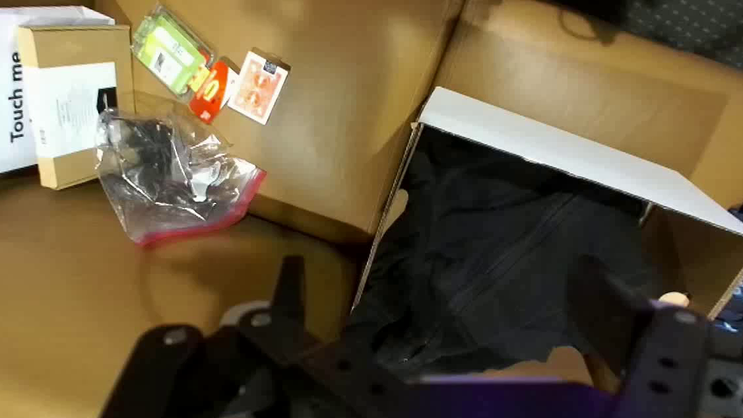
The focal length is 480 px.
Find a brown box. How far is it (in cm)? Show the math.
Position in the image: (77, 50)
Opposite edges: (72, 25), (83, 181)
Size in the image = sqrt((83 - 72)^2 + (181 - 25)^2) = 156 px
Actual size: about 24.2 cm
Distance from the camera = focal length * actual size / size in the image = 480 * 24.2 / 156 = 74.5 cm
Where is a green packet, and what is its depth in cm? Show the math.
Position in the image: (168, 49)
Opposite edges: (140, 24), (195, 74)
Size in the image = sqrt((195 - 140)^2 + (74 - 24)^2) = 74 px
Actual size: about 11.5 cm
Distance from the camera = focal length * actual size / size in the image = 480 * 11.5 / 74 = 74.6 cm
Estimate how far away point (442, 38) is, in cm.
76.9
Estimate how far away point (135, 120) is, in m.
0.794
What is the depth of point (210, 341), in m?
0.114
